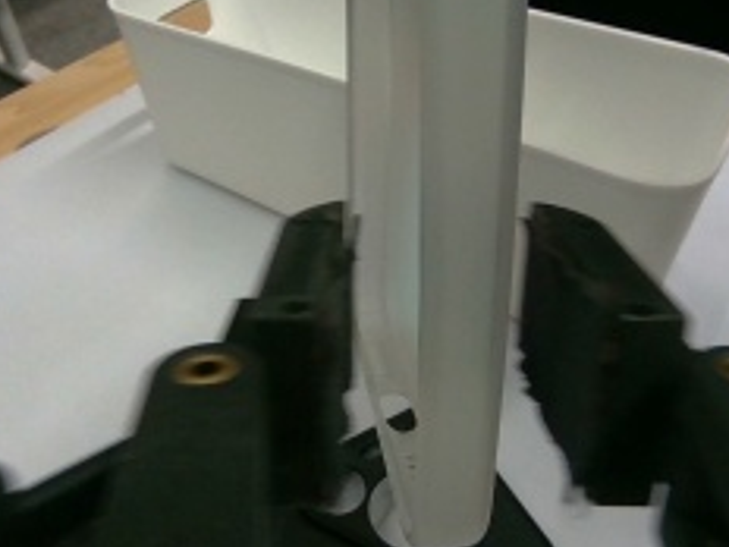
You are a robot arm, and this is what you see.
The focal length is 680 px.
Please compute the straight-line distance between the case at [438, 99] and the surface at [309, 491]. (Unit: cm) Round it. Write numbers in words. five centimetres
How far is the case at [438, 99] from where the picture was taken? (Unit: cm) Round it. Write numbers in words. six centimetres
I'd like the distance from the camera to the surface at [633, 4]. (Unit: cm) Round it. Write numbers in words. seventy-four centimetres
